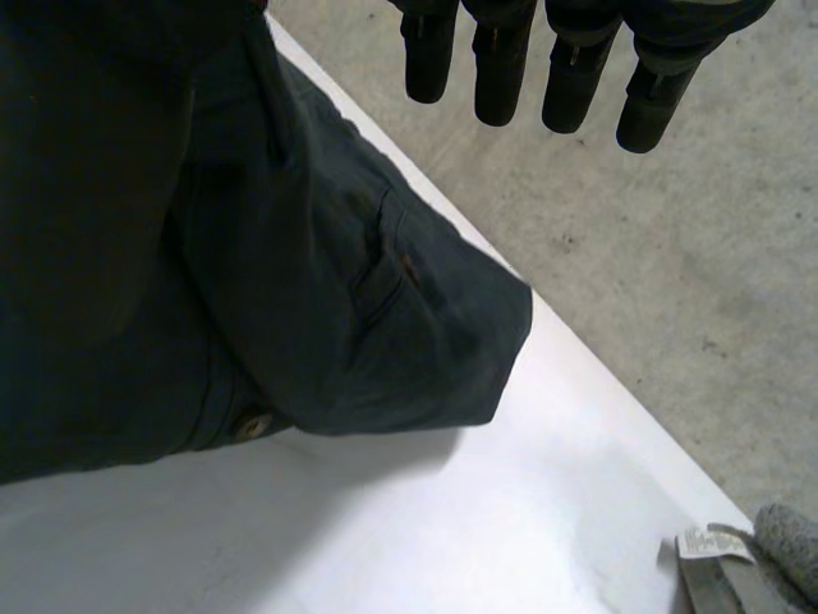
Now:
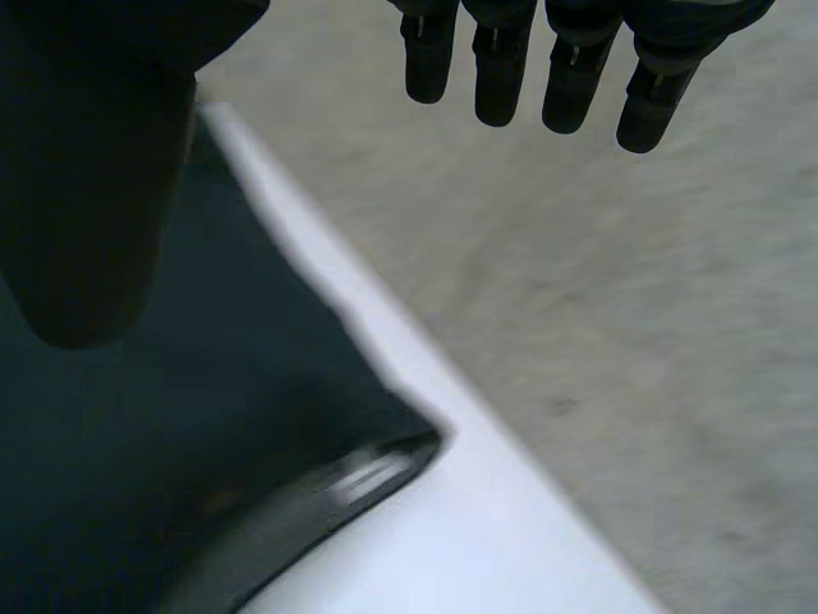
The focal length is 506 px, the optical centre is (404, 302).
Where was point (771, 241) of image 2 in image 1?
[765, 76]
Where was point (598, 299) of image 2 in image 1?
[603, 144]
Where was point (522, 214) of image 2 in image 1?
[534, 65]
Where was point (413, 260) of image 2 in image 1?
[429, 117]
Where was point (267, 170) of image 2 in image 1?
[285, 34]
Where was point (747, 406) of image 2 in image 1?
[729, 231]
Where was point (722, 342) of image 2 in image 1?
[712, 175]
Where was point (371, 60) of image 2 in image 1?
out of view
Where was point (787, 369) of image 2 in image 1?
[768, 195]
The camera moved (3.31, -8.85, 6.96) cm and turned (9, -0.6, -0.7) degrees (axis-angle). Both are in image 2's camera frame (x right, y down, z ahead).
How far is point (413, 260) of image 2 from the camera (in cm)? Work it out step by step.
In image 1: (429, 117)
Lens distortion: small
Corrected for the turn = (429, 117) rotated by (-9, 0.6, 0.7) degrees = (435, 203)
Shift in y = 203 − 260 = -57 px
Pixels from centre = 203 − 302 = -99 px
Depth = (focal length × move down − pixels from centre × move ahead) / shift = (506 × (-8.85) − (-99) × 6.96) / (-57) = (-4478.1 − (-689.04)) / (-57) = -3789.06 / (-57) = 66.5 cm
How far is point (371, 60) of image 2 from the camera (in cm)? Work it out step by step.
In image 1: out of view, so can't triangulate
Depth ≈ 68.7 cm
